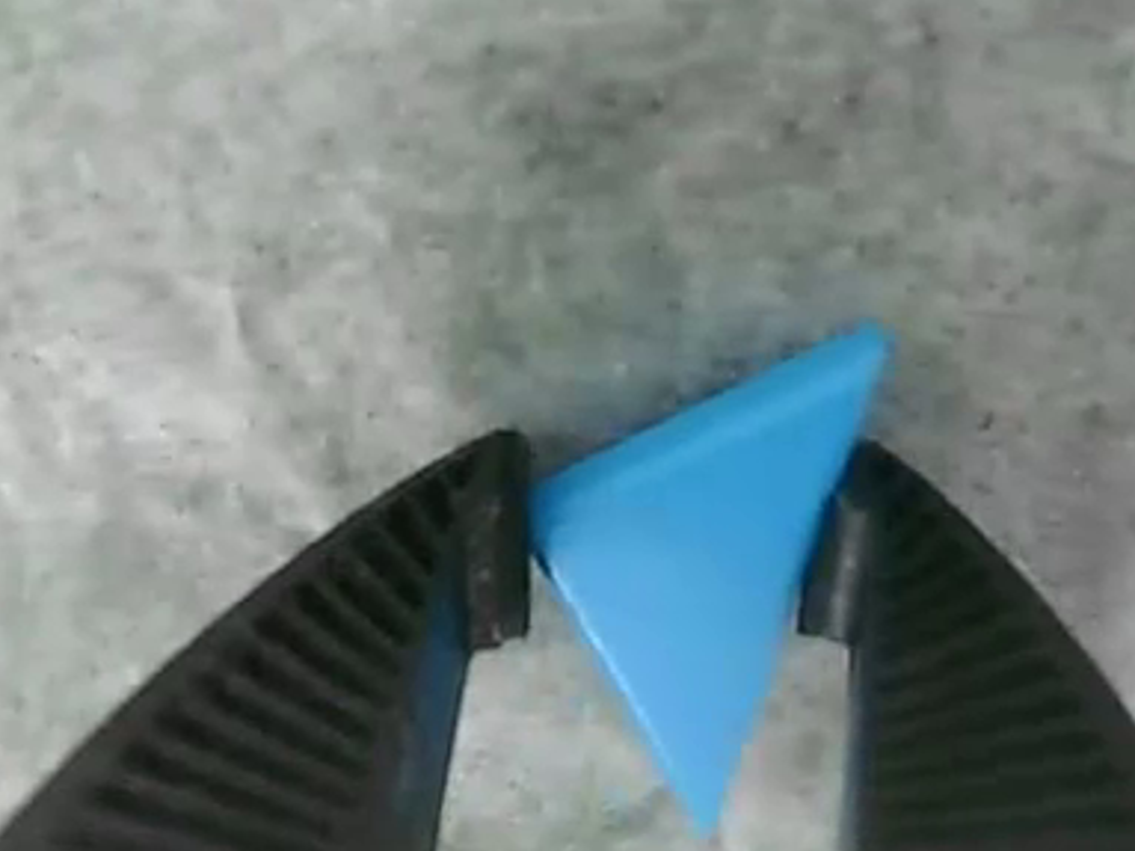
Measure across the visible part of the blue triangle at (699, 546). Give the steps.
Physical size ≈ 2.5 cm
Edge pixels: (536, 488), (801, 583)
Size in pixels = √((801 − 536)² + (583 − 488)²) = 282 px
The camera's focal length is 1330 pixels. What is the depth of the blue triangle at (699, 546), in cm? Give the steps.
Depth = focal length × physical size ÷ size in pixels = 1330 × 2.5 ÷ 282 = 11.8 cm
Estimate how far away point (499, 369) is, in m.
0.115
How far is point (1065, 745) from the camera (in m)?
0.095
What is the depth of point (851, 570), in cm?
11.6
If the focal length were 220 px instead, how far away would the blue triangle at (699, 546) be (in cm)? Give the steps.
Depth = focal length × physical size ÷ size in pixels = 220 × 2.5 ÷ 282 = 2.0 cm
